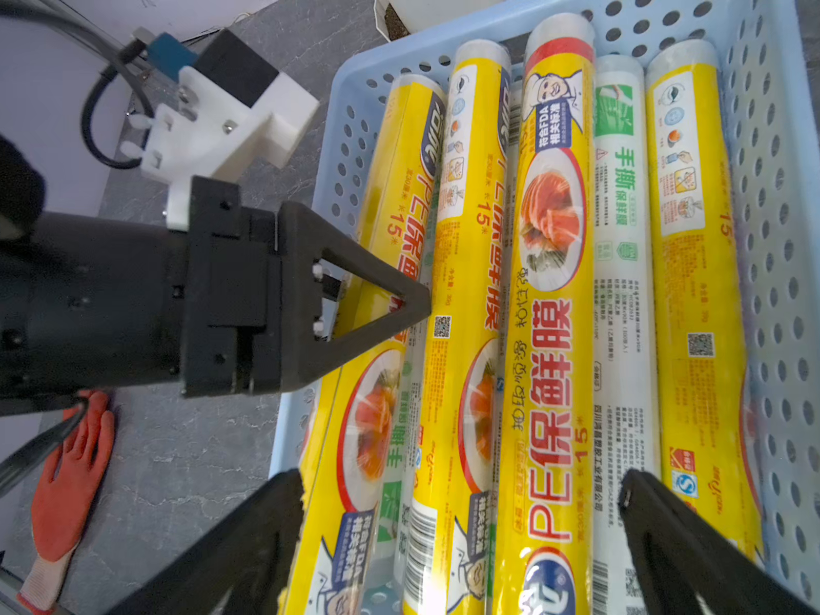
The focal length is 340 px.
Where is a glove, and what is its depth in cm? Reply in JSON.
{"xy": [68, 488], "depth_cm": 39.1}
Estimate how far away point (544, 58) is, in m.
0.188
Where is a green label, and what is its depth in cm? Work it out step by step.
Location: (615, 97)
Edges: (614, 85), (614, 134)
Span in the image = 134 - 85 = 49 px
Actual span: about 2.9 cm
Depth = focal length * actual span / span in the image = 340 * 2.9 / 49 = 20.1 cm
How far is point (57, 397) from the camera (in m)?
0.093
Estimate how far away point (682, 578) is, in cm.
8.0
